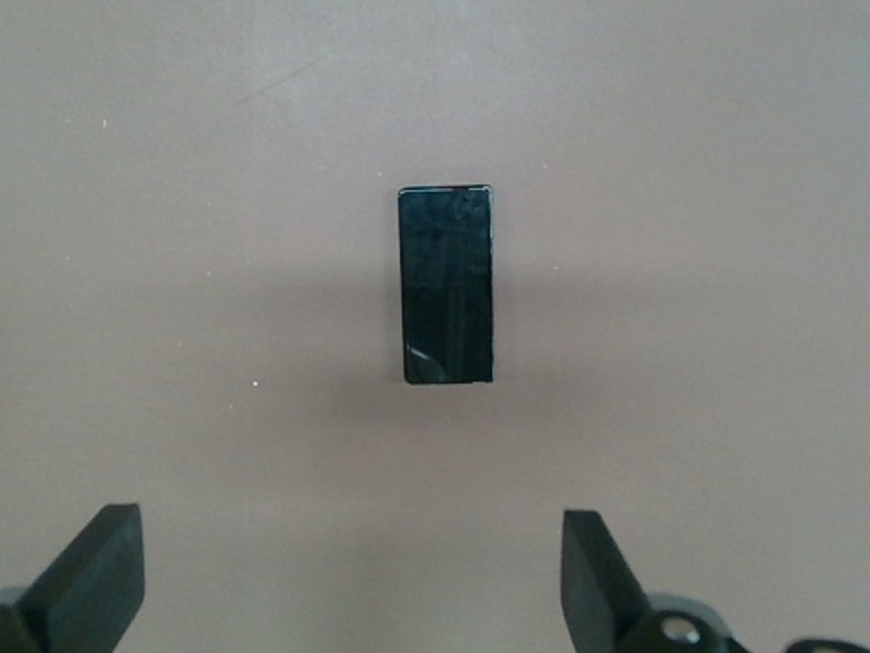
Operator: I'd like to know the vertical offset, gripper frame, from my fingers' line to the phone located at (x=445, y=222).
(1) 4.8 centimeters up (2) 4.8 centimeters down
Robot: (1) 4.8 centimeters up
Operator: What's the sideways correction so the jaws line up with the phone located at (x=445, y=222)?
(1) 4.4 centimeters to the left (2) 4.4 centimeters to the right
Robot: (2) 4.4 centimeters to the right
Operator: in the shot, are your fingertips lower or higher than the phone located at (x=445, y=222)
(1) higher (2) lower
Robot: (2) lower
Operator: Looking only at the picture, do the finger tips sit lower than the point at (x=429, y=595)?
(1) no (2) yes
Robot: (1) no
